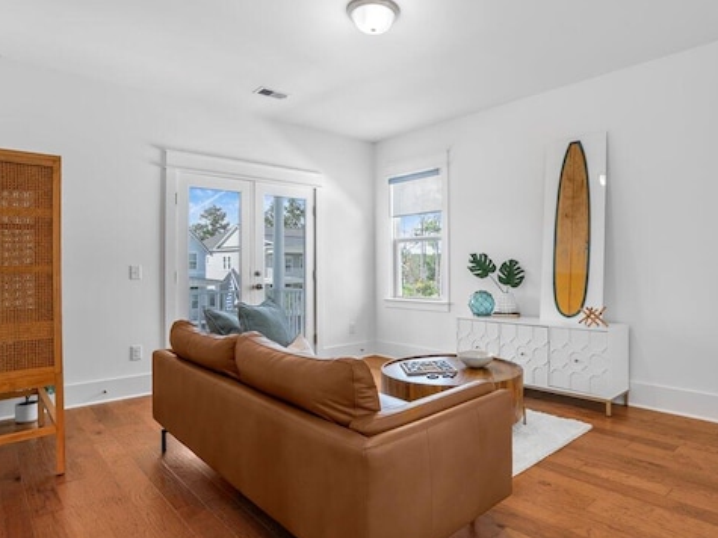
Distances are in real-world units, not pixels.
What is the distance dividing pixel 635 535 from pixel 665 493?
473 mm

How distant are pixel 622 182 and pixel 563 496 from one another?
2504 millimetres

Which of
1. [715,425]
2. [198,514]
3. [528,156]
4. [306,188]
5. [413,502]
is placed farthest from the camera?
[306,188]

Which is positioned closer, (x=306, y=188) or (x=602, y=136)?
(x=602, y=136)

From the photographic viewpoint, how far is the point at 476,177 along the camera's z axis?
4677 millimetres

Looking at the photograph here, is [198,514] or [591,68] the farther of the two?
[591,68]

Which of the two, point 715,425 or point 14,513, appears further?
point 715,425

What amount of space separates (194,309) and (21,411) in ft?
4.72

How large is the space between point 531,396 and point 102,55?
4.17 meters

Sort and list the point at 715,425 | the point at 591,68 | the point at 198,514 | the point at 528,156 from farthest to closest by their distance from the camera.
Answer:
1. the point at 528,156
2. the point at 591,68
3. the point at 715,425
4. the point at 198,514

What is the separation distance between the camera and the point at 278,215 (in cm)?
506

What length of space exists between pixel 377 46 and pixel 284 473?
9.11 ft

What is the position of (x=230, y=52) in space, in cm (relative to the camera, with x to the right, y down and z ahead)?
(-89, -153, 351)

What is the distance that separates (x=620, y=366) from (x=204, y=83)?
3983 mm

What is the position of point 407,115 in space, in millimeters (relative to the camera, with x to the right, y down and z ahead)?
(501, -1546, 4819)

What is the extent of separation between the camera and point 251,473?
1908 mm

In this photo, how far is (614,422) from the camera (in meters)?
3.15

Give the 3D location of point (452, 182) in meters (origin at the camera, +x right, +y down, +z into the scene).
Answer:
(0.99, -0.90, 4.92)

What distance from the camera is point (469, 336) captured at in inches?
164

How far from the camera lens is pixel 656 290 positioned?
3.38 metres

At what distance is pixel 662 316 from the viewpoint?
3343mm

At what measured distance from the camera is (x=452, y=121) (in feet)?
16.1

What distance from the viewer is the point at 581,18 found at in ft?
9.28
